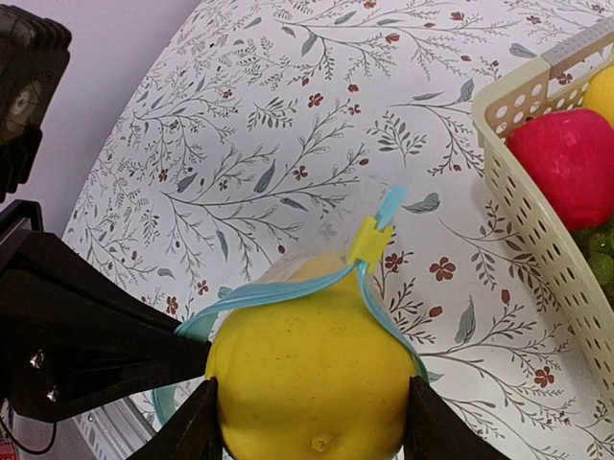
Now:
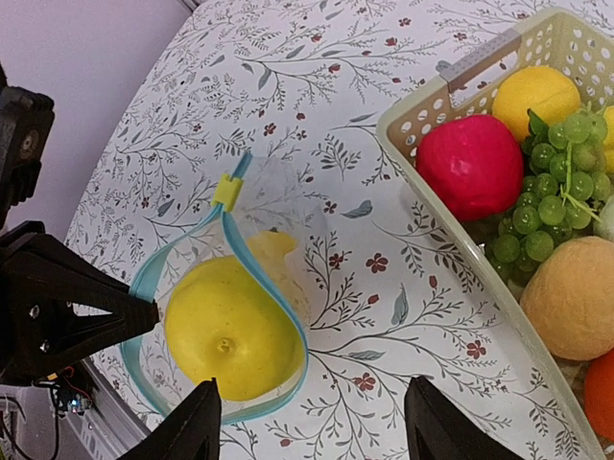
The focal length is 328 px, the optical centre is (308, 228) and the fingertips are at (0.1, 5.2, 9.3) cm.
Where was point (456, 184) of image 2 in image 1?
[561, 188]
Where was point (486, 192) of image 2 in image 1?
[593, 201]
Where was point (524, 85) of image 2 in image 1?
out of view
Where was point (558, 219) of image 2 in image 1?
out of view
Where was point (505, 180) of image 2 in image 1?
[610, 190]
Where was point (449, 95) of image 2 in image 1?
[548, 81]
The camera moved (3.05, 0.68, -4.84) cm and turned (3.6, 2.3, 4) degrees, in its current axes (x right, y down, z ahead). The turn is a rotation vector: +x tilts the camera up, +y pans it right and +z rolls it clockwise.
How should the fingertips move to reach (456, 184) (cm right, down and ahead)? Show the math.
In image 1: (561, 188)
Lens distortion: too large to triangulate
Depth ≈ 18.3 cm
Right of the camera ≈ 8.9 cm
Down from the camera ≈ -2.6 cm
From the fingertips = (right, down, depth) - fingertips = (8.9, -2.6, 18.3) - (0.1, 5.2, 9.3) = (8.8, -7.8, 9.0) cm
Between the fingers? no
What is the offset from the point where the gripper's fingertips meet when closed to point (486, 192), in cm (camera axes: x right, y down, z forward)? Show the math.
In image 1: (593, 201)
Lens distortion: too large to triangulate
Depth ≈ 17.6 cm
Right of the camera ≈ 10.7 cm
Down from the camera ≈ -2.2 cm
From the fingertips = (right, down, depth) - fingertips = (10.7, -2.2, 17.6) - (0.1, 5.2, 9.3) = (10.6, -7.4, 8.3) cm
Between the fingers? no
